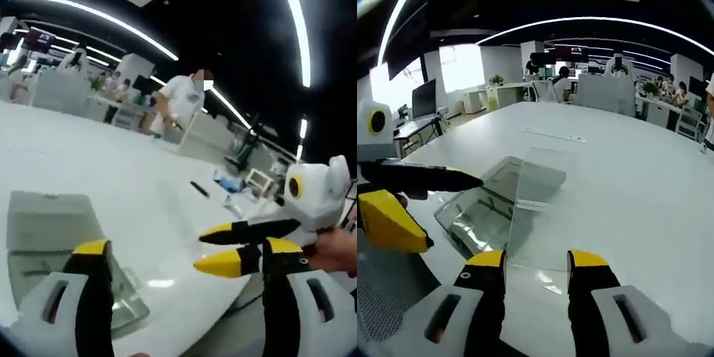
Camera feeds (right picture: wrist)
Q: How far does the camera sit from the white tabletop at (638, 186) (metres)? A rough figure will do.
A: about 0.34 m
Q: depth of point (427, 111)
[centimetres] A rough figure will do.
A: about 74 cm
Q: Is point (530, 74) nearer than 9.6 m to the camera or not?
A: yes
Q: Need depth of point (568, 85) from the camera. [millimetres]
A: about 2139 mm
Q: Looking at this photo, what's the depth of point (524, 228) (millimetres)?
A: about 279 mm
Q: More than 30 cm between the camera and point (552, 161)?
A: yes
